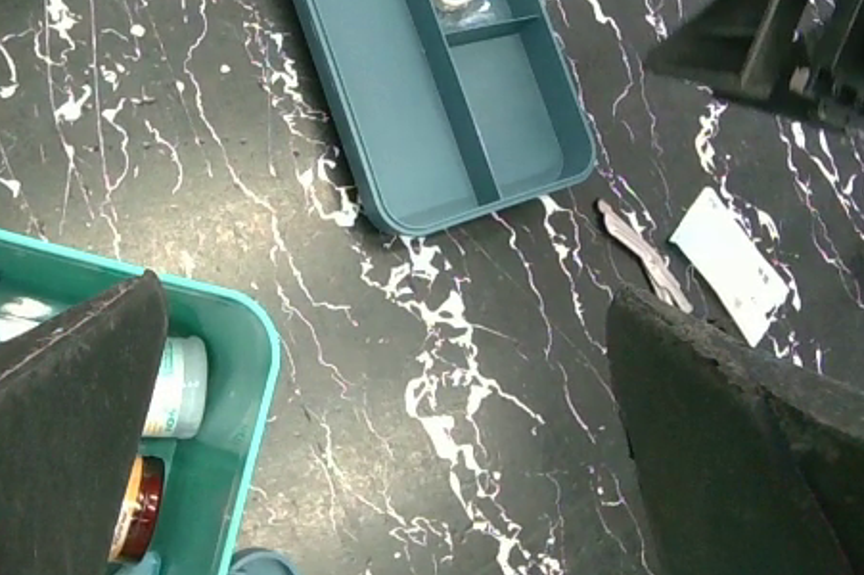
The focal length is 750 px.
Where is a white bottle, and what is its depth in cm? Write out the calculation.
Location: (177, 409)
Edge pixels: (169, 436), (194, 337)
Size in the image = √((194 − 169)² + (436 − 337)²) = 102 px
Actual size ≈ 4.3 cm
Depth = focal length × actual size / size in the image = 750 × 4.3 / 102 = 31.6 cm
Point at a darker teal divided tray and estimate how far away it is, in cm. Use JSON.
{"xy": [462, 125], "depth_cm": 44.7}
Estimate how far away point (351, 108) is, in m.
0.40
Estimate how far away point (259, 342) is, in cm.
27.3
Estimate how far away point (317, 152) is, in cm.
42.0
